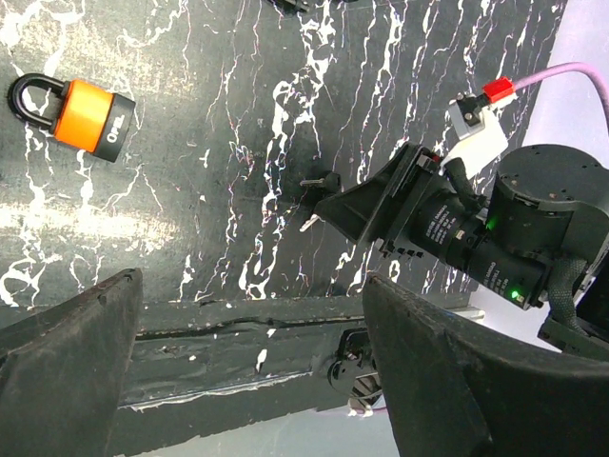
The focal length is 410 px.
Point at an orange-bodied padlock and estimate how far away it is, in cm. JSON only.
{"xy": [88, 126], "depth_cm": 27.2}
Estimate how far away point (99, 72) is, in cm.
28.8
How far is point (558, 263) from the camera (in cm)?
26.5
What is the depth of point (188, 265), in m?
0.37
